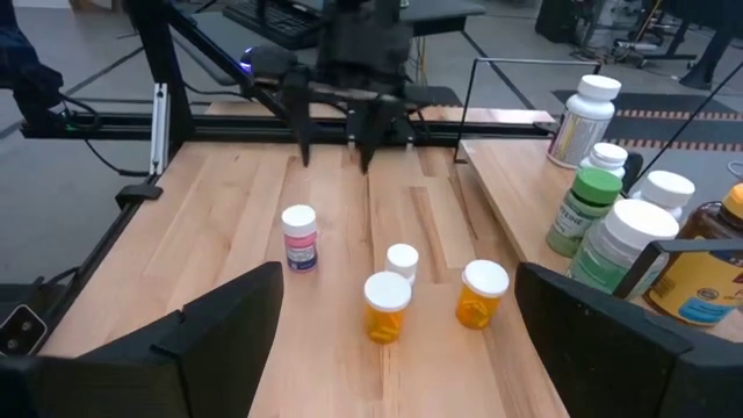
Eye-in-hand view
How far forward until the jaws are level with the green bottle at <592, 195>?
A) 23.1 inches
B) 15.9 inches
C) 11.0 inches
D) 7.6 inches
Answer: C
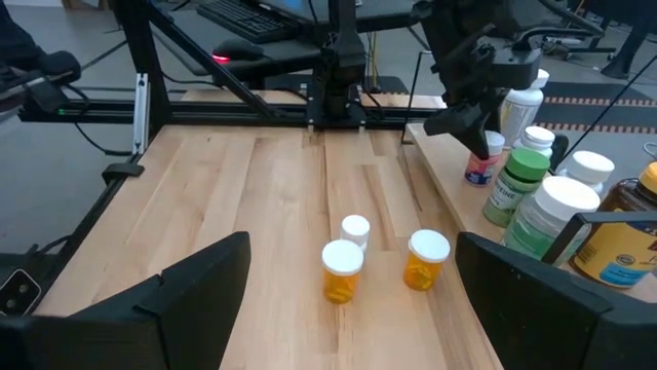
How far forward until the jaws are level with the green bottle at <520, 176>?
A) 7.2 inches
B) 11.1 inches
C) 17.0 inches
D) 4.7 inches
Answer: B
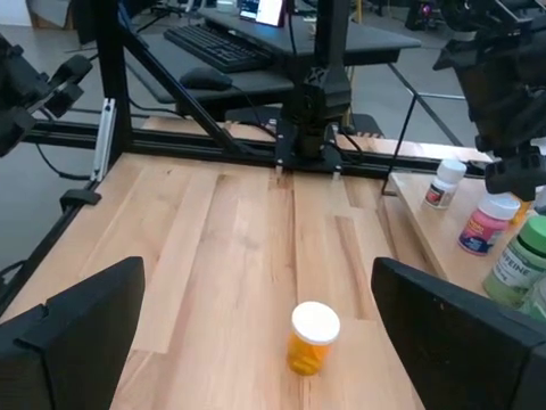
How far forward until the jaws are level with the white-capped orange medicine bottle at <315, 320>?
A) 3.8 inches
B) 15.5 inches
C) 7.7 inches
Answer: C
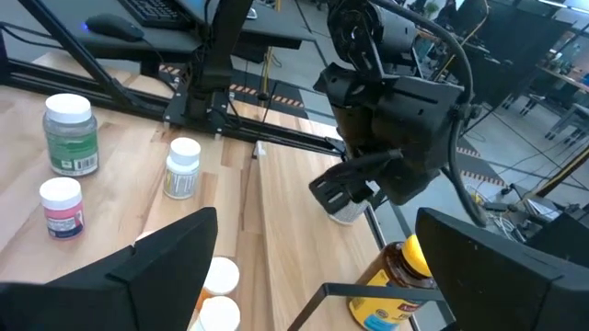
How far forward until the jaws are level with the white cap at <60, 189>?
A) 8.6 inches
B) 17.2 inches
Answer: A
